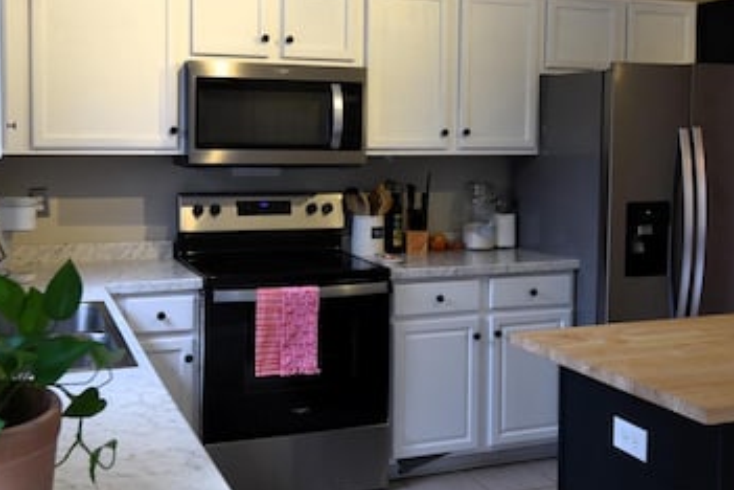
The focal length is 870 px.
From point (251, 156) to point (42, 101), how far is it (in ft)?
2.64

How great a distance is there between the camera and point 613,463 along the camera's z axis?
2.25 m

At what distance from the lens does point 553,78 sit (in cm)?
389

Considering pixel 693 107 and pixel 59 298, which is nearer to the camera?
pixel 59 298

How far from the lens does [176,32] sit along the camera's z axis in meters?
3.30

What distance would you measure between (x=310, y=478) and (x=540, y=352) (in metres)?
1.44

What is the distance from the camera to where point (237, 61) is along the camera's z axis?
3309 mm

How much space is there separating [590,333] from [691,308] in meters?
1.46

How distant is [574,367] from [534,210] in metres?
2.04

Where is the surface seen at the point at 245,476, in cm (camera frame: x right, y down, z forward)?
(-45, 85, 327)

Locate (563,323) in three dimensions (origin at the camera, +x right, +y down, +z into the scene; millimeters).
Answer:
(847, 333, 3819)

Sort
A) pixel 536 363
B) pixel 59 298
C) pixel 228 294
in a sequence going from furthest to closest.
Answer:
pixel 536 363, pixel 228 294, pixel 59 298

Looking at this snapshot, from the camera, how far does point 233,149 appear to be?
3354 millimetres

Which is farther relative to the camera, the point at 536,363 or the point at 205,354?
the point at 536,363

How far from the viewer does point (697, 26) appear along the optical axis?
433 cm

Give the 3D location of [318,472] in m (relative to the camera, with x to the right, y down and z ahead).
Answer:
(-0.19, 0.86, 3.39)

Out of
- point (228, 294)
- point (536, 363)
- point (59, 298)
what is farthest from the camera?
point (536, 363)

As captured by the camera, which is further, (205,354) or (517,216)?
(517,216)

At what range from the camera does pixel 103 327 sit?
2.45m

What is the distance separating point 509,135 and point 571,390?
1.77 metres

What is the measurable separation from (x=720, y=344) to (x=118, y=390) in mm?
1502

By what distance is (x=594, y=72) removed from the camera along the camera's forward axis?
368 cm

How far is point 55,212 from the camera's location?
139 inches
